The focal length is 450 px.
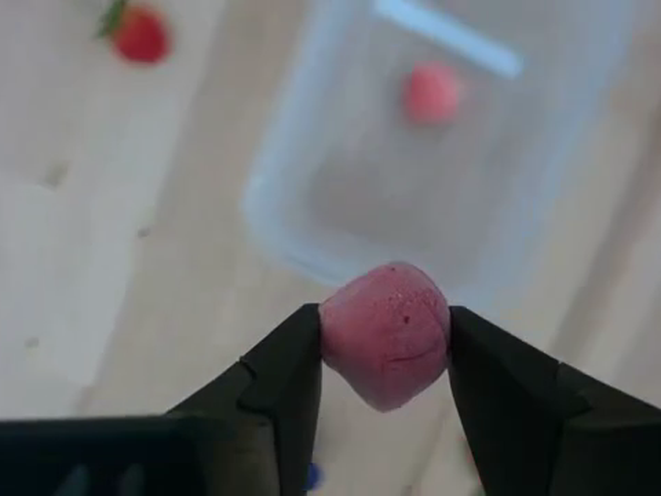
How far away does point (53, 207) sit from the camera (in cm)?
23.5

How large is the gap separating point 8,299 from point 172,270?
0.087m

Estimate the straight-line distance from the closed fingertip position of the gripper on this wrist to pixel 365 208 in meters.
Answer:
0.138

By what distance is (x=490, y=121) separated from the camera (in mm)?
237

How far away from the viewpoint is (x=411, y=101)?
21.7cm

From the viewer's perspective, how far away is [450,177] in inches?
9.45

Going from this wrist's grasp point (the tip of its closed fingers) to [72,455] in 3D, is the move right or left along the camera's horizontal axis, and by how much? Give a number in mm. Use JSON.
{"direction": "left", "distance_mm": 35}

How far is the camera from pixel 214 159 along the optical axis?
9.23 inches

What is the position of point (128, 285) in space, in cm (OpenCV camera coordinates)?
(-10.7, 2.0, 24.1)

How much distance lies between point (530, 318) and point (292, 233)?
0.145 metres

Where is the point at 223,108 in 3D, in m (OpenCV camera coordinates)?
(-0.055, -0.072, 0.231)

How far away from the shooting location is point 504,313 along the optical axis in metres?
0.251

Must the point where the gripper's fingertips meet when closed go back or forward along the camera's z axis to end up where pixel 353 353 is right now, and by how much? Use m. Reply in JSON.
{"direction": "back", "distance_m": 0.017}

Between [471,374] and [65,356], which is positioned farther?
[65,356]

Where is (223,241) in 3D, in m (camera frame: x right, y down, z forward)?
(-0.056, -0.003, 0.240)

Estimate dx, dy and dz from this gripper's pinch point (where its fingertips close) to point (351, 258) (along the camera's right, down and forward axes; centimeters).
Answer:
(-0.3, -1.4, 13.5)

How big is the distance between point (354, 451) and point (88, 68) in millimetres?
250

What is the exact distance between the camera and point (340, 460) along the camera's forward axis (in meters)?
0.258

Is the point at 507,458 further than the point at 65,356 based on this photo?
No

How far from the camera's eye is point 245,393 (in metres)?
0.065

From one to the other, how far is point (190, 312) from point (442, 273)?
0.140 metres

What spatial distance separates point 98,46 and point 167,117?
47mm

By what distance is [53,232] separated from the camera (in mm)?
236

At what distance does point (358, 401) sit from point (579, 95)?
20.9cm
